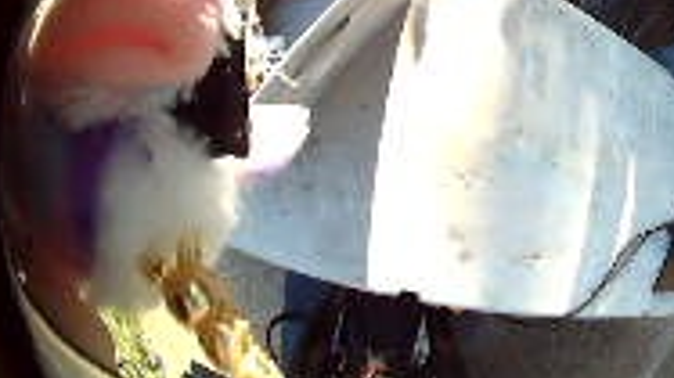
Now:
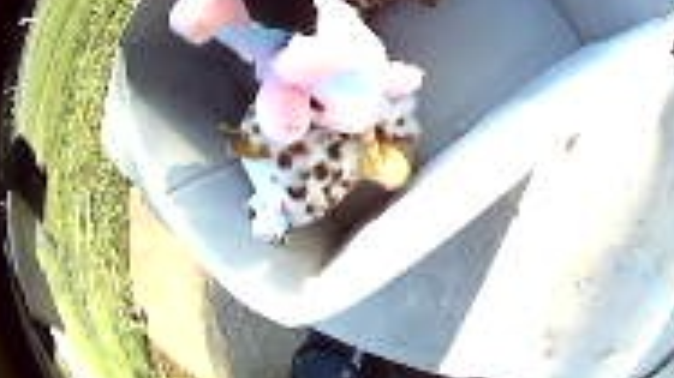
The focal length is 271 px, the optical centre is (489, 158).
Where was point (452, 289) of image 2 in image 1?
[351, 196]
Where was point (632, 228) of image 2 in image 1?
[502, 120]
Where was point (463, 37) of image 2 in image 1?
[321, 7]
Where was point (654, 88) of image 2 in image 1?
[488, 4]
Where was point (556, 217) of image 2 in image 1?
[420, 118]
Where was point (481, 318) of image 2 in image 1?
[384, 221]
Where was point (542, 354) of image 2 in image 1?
[457, 258]
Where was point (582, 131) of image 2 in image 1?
[425, 48]
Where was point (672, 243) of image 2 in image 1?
[556, 132]
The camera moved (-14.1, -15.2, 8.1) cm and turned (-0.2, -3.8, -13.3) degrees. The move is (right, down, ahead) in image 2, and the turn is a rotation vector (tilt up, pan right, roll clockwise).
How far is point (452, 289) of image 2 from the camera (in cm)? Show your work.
Same point in image 1: (351, 196)
Lens distortion: too large to triangulate
Depth by eye ≈ 30.9 cm
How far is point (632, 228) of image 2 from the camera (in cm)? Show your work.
Same point in image 1: (502, 120)
Lens distortion: too large to triangulate
Depth by eye ≈ 35.0 cm
